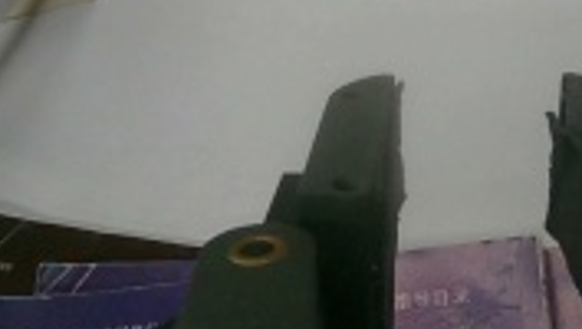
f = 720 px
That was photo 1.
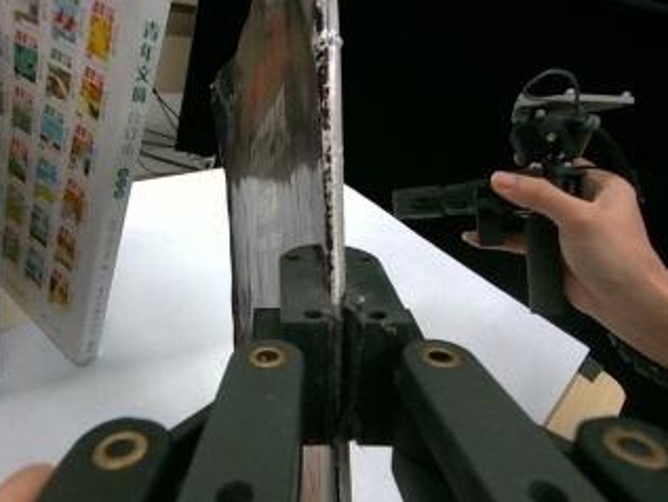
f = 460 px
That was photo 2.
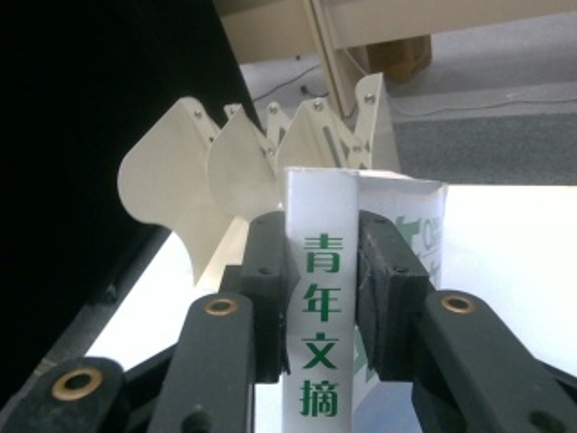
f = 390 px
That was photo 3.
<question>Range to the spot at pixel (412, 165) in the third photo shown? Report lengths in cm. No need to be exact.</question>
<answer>147</answer>
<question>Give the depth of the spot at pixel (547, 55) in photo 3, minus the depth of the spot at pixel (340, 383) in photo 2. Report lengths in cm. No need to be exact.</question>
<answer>159</answer>
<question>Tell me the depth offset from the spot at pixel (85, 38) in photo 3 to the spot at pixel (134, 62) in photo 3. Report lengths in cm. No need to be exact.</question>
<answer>18</answer>
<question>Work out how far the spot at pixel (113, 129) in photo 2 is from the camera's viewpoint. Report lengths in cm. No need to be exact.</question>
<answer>25</answer>
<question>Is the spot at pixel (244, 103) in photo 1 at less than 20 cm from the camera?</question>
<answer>no</answer>
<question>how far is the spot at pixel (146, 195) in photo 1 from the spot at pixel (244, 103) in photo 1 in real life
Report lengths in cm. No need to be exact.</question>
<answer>5</answer>
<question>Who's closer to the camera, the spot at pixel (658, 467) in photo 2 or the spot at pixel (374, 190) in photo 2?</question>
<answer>spot at pixel (658, 467) in photo 2</answer>
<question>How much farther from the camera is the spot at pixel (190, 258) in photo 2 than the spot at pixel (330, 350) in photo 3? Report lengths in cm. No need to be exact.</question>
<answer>37</answer>
